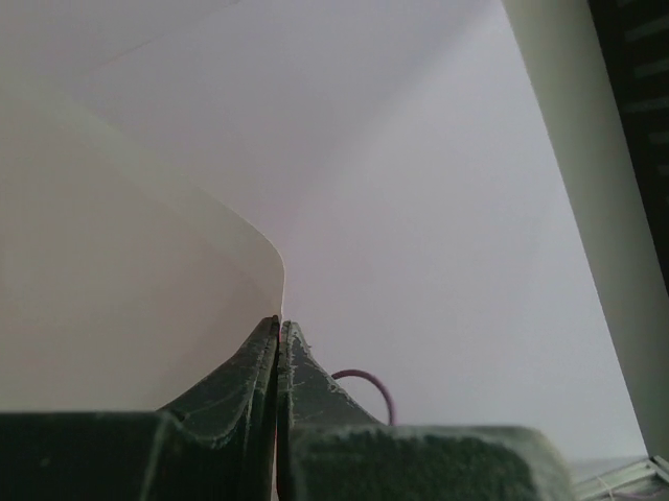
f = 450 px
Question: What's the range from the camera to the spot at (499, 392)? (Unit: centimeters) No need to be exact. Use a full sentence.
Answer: The depth of the spot at (499, 392) is 82 centimetres.

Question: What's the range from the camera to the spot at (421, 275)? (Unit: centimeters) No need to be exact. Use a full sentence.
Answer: The depth of the spot at (421, 275) is 79 centimetres.

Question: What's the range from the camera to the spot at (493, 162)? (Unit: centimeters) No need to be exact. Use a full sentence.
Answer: The depth of the spot at (493, 162) is 77 centimetres.

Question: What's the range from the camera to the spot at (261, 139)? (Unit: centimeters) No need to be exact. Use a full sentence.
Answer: The depth of the spot at (261, 139) is 74 centimetres.

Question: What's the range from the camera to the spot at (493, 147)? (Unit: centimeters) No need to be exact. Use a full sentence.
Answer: The depth of the spot at (493, 147) is 77 centimetres.

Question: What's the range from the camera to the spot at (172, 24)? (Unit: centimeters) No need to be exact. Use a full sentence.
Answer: The depth of the spot at (172, 24) is 70 centimetres.

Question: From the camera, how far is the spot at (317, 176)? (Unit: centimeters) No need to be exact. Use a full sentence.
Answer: The depth of the spot at (317, 176) is 75 centimetres.

